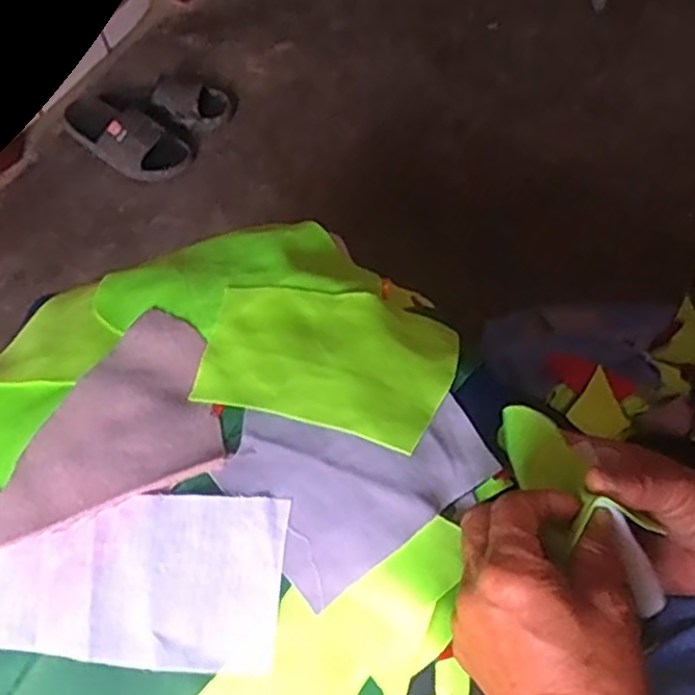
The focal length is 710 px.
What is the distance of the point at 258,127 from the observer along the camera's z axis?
4.644 feet

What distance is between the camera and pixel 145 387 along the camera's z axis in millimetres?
402

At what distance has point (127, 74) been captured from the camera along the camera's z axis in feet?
5.00

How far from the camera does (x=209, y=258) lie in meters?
0.48

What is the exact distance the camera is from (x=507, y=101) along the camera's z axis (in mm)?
1437

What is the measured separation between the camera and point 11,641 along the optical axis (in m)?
0.34

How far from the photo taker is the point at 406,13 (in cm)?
163.4

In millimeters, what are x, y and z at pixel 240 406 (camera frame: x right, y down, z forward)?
(-58, 32, 389)

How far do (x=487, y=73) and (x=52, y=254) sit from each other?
941 millimetres

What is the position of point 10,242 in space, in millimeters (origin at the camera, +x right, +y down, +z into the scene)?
(-573, -178, 1207)

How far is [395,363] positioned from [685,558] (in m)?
0.18

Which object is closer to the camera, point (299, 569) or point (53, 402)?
point (299, 569)

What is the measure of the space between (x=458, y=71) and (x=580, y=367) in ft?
2.98

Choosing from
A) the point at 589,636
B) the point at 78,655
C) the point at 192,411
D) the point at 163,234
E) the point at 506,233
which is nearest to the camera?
the point at 589,636

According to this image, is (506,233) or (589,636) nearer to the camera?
(589,636)

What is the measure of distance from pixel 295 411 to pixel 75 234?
0.96 m

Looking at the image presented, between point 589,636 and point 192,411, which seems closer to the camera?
point 589,636

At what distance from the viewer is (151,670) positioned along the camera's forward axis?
0.33 metres

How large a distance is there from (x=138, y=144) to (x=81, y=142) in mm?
127

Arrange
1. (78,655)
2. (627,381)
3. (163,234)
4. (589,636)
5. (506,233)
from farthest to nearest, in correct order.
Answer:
1. (506,233)
2. (163,234)
3. (627,381)
4. (78,655)
5. (589,636)

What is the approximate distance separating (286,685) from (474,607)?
106mm

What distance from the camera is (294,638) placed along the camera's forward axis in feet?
1.12

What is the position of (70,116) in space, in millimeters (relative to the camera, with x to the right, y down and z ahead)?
(-510, -426, 1305)
